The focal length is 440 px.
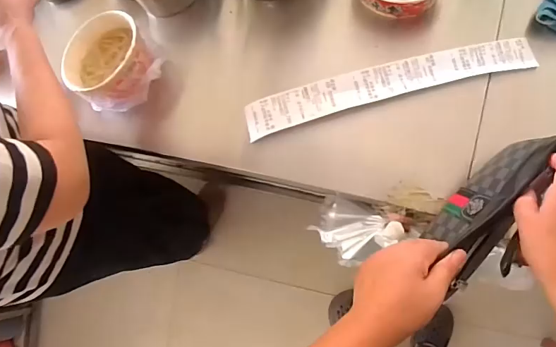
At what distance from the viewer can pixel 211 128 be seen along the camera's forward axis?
79.1 centimetres

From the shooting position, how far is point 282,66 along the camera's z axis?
74.7cm

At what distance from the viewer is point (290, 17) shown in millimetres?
698

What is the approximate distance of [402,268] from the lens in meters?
0.37

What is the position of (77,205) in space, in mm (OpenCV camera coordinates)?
(-223, 24, 445)

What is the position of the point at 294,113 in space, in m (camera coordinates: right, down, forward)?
(0.020, -0.081, 0.589)

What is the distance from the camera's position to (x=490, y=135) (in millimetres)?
569

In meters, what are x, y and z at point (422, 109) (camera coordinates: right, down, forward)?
(0.195, -0.093, 0.581)

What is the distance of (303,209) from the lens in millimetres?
1382

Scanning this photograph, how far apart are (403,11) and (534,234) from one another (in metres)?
0.38

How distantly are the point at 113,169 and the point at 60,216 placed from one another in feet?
2.31

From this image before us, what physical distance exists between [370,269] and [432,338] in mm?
876

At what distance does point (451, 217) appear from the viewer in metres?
0.47

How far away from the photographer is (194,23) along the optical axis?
74.0 centimetres

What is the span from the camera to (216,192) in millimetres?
1374

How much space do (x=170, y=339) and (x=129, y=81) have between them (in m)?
1.02
